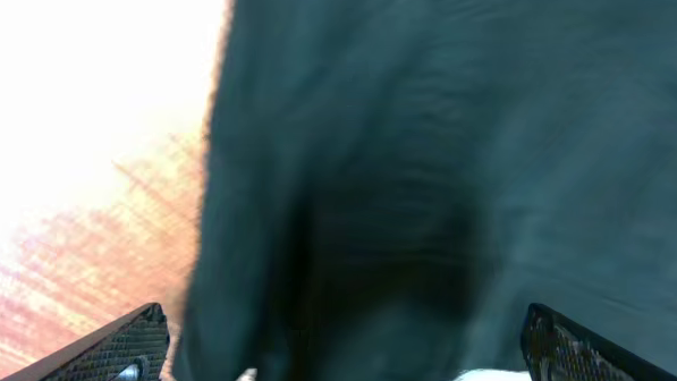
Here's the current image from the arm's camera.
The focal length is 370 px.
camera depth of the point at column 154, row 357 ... 9 centimeters.
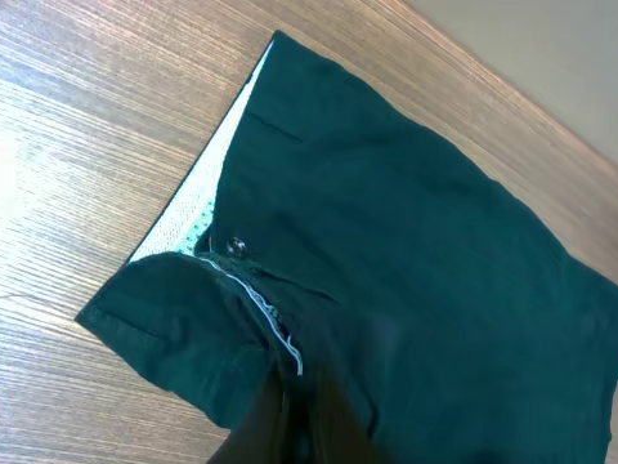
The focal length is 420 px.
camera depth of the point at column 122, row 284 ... 26 centimeters.
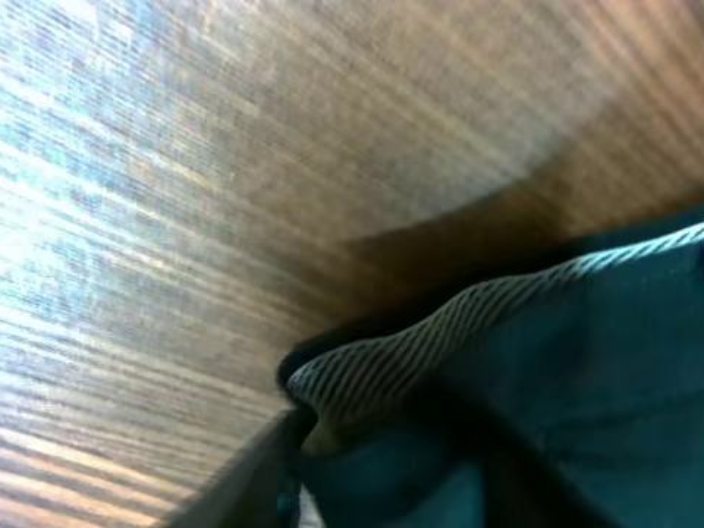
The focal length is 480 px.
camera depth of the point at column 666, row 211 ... 10 centimeters.
